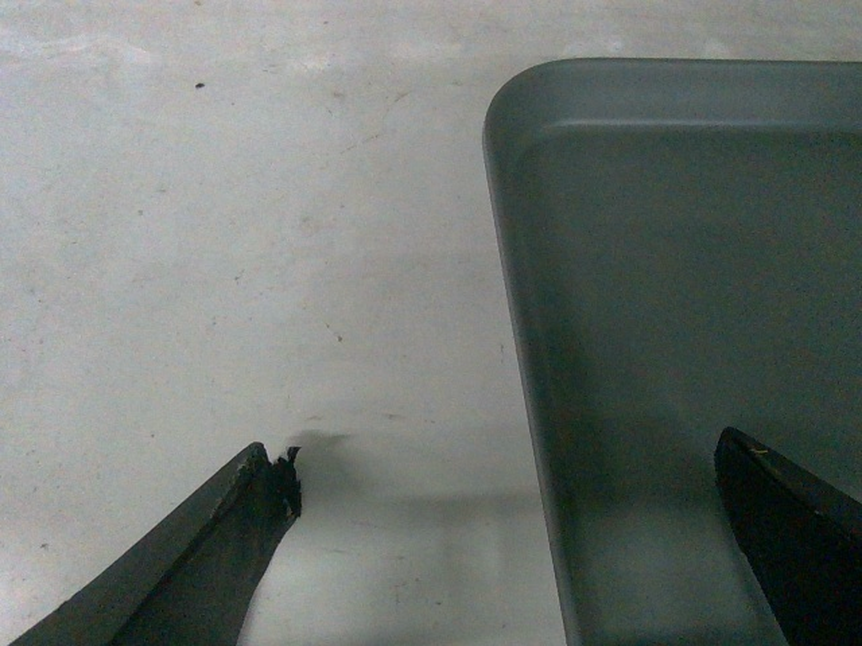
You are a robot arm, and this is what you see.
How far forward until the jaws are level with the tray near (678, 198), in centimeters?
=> 7.3
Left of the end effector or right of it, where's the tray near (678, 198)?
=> right
